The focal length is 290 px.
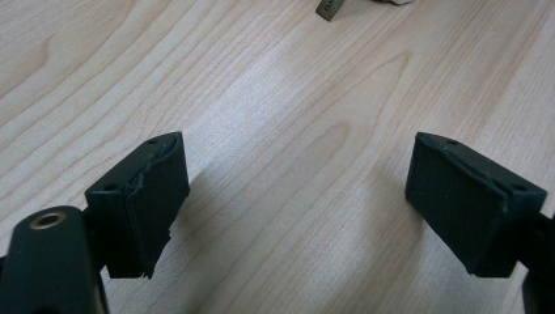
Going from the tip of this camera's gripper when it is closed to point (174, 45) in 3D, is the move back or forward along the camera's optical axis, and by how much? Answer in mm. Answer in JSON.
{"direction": "forward", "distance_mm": 18}

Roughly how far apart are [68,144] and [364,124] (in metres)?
0.116

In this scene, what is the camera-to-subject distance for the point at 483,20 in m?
0.138

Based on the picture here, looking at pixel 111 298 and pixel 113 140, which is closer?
pixel 111 298

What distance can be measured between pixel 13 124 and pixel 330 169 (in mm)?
126

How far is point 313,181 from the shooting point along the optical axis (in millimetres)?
104

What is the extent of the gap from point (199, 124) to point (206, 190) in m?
0.028

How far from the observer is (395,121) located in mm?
114

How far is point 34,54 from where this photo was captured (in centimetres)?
12.7

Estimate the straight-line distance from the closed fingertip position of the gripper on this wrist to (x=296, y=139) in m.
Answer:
0.009

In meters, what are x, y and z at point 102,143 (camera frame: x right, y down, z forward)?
(-0.068, -0.005, 0.109)

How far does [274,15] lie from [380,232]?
0.110 meters

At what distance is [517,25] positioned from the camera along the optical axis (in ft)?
0.447

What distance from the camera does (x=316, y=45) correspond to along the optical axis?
0.427ft

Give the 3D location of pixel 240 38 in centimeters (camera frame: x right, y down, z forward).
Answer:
(-1.7, -5.5, 13.2)

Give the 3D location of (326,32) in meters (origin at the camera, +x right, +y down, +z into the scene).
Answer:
(0.023, -0.059, 0.134)

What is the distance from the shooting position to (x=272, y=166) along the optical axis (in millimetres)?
106

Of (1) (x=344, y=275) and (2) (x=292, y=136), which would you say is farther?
(2) (x=292, y=136)

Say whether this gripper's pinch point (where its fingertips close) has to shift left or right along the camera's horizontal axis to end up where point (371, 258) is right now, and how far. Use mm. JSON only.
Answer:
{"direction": "right", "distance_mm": 21}

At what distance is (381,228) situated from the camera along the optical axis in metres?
0.097

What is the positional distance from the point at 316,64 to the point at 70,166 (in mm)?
106

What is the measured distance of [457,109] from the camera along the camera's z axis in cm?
11.7

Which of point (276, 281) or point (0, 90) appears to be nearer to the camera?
point (276, 281)

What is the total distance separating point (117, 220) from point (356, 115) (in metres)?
0.091

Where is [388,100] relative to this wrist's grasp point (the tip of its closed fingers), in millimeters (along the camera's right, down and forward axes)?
(36, -26, 7)
